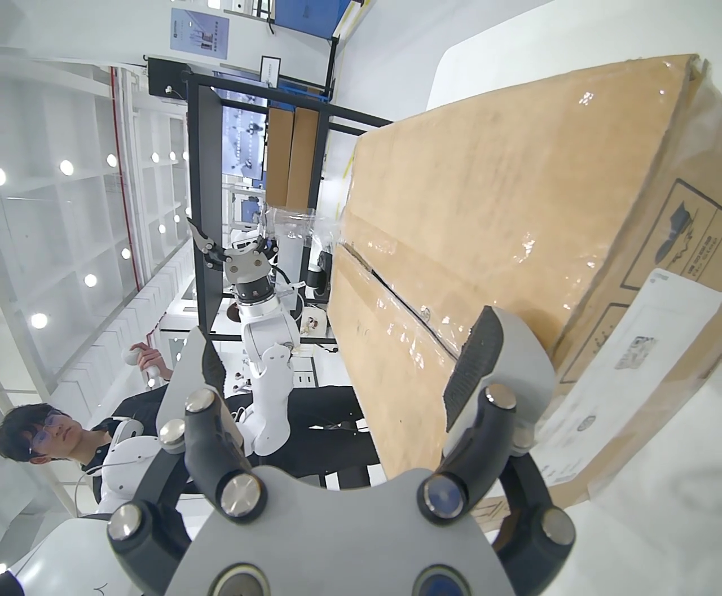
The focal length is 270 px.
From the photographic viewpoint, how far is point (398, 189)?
0.184 metres

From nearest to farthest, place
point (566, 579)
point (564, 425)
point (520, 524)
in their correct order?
point (520, 524), point (564, 425), point (566, 579)

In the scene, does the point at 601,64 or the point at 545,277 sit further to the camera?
the point at 601,64

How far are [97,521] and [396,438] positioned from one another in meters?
0.473

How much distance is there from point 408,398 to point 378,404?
59 millimetres

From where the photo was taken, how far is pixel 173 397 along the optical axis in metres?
0.083

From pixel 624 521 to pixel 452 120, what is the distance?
29.8 cm

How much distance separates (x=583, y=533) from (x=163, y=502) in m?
0.311

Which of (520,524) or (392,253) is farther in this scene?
(392,253)

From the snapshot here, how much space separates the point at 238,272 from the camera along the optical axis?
438mm

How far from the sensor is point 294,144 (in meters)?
0.725

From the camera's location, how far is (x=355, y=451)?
0.941 m

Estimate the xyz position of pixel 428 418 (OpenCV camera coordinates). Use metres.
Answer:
(0.042, 0.066, 0.150)

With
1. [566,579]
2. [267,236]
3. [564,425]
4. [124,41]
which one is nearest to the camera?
[564,425]

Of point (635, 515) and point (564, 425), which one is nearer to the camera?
point (564, 425)

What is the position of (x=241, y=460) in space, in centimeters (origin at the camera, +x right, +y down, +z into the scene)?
(-2.7, 3.9, 6.5)

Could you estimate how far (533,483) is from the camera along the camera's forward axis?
72 millimetres

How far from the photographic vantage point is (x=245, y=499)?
0.177 ft

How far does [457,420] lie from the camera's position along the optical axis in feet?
0.253

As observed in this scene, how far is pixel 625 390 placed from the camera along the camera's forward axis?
4.67 inches

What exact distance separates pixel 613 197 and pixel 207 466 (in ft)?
0.422

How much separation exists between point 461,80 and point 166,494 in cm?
53.7

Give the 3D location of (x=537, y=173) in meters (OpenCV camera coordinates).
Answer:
(0.068, -0.046, 0.095)
